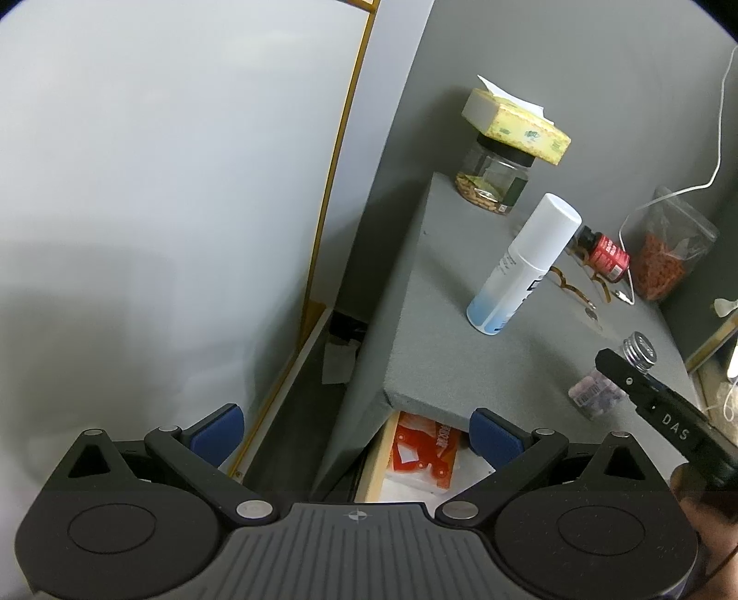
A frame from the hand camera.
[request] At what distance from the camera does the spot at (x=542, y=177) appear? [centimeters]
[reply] 44.9 centimeters
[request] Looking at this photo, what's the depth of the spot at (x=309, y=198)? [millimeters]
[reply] 349 millimeters
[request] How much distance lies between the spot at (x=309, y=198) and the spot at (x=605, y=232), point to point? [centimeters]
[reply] 49.3 centimeters
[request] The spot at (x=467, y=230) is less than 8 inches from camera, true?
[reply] nope
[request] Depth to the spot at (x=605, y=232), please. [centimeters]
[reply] 46.7 centimeters
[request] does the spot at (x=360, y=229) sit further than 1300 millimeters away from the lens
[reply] nope
